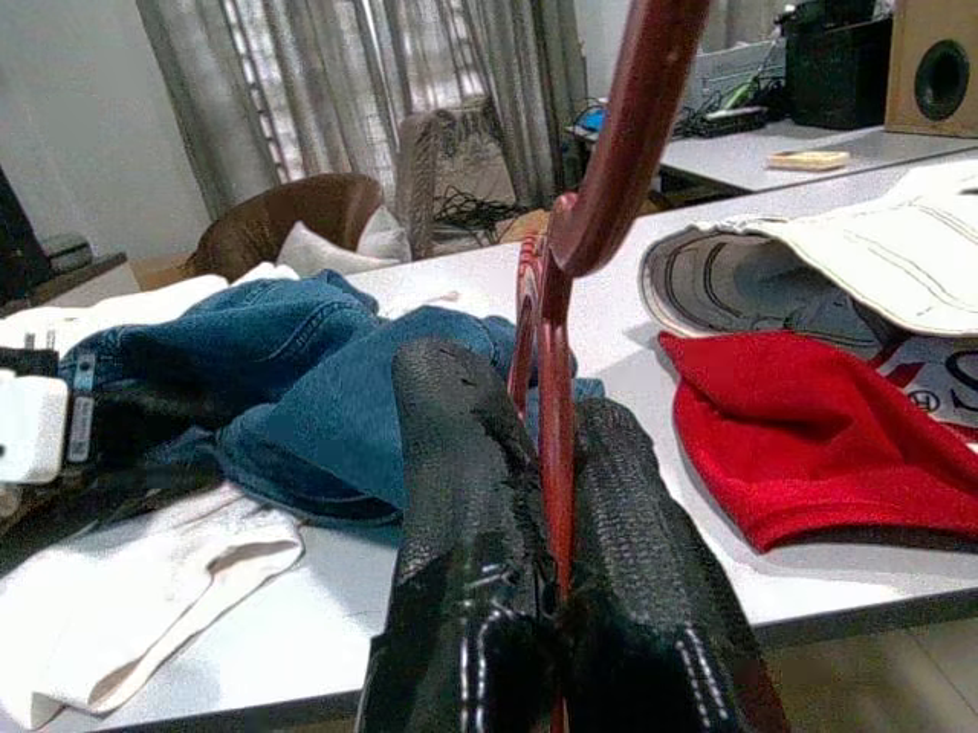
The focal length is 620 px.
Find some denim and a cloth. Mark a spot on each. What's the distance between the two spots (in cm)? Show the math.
Denim: pixel (297, 351), depth ≈ 34.9 cm
Cloth: pixel (103, 603), depth ≈ 31.0 cm
Gap across the image ≈ 15.5 cm
Depth gap = 34.9 - 31.0 = 3.9 cm
Distance = √(gap across the image² + depth gap²) = √(15.5² + 3.9²) = 16.0 cm
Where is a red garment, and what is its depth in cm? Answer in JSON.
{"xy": [803, 442], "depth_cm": 32.6}
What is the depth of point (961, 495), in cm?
26.2
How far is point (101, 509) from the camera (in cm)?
36.2
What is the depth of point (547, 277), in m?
0.08
